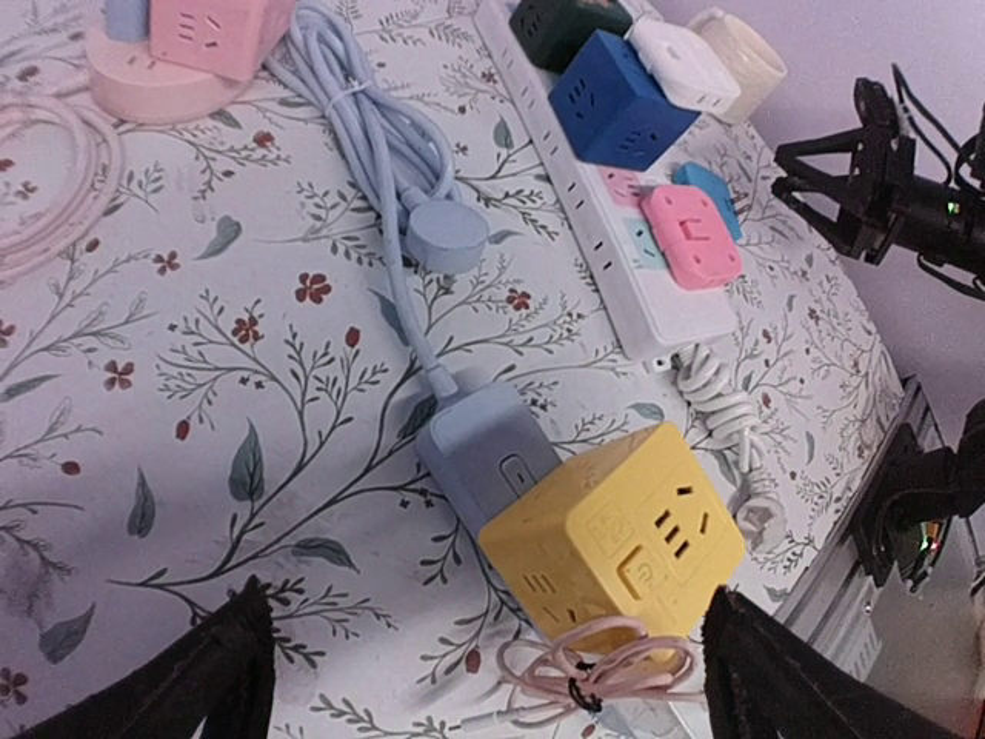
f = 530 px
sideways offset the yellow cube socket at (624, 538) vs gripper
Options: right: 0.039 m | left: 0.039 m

right: 0.039 m

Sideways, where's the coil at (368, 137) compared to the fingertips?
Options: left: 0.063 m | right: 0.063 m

left: 0.063 m

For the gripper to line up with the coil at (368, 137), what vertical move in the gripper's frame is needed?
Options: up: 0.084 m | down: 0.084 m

up: 0.084 m

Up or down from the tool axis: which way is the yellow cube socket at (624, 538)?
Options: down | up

down

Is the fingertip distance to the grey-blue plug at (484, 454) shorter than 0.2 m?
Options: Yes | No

Yes

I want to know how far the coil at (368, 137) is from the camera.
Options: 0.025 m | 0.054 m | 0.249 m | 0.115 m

0.249 m

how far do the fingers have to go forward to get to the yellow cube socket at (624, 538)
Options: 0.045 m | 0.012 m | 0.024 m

0.045 m

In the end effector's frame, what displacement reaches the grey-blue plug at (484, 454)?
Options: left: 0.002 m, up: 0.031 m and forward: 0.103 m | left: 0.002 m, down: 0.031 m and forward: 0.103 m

left: 0.002 m, down: 0.031 m and forward: 0.103 m

